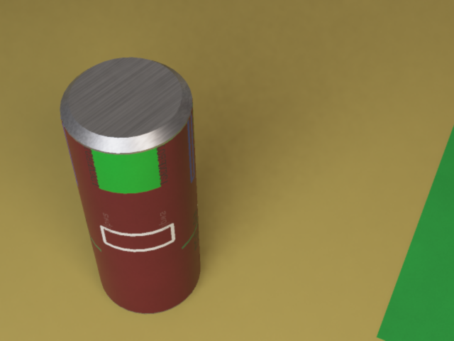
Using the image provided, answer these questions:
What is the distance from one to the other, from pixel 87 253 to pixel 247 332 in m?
0.099

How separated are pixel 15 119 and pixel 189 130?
208mm

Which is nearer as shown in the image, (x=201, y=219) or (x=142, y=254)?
(x=142, y=254)

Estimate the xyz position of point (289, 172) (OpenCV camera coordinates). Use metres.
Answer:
(0.037, 0.001, 0.446)

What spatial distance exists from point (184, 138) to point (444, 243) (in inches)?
7.33

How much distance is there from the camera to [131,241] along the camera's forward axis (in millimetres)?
330

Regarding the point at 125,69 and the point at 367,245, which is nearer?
the point at 125,69

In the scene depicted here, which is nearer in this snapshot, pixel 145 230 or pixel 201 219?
pixel 145 230

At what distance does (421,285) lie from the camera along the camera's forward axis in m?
0.397

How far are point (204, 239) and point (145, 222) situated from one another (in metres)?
0.099

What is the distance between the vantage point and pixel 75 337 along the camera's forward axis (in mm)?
378

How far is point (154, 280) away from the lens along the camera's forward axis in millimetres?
357

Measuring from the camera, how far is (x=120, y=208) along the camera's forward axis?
1.022 ft

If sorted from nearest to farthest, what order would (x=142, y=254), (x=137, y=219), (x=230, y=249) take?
(x=137, y=219) < (x=142, y=254) < (x=230, y=249)

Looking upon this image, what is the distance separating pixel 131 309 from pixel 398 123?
0.206m

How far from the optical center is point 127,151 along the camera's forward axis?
0.284 m

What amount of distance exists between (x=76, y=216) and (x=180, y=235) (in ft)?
0.346

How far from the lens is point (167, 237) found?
1.097 feet

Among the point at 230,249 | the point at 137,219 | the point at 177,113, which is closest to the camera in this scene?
the point at 177,113

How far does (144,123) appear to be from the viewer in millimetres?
288

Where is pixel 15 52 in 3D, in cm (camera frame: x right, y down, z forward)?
(-14.5, -8.1, 51.2)

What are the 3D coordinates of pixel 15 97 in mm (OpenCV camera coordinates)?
(-137, -47, 484)

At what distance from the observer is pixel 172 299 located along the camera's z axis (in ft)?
1.235
